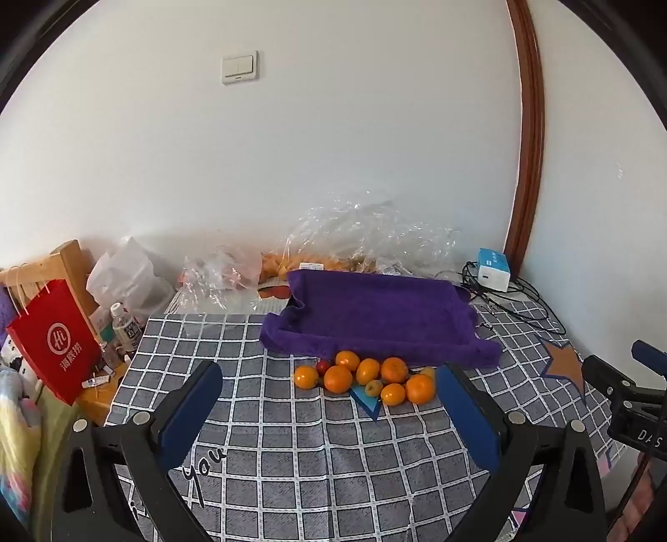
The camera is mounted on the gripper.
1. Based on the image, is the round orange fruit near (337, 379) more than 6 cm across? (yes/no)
No.
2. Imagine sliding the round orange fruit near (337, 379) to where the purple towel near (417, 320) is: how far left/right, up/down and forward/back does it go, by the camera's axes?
Right by 16 cm, up by 6 cm and forward by 13 cm.
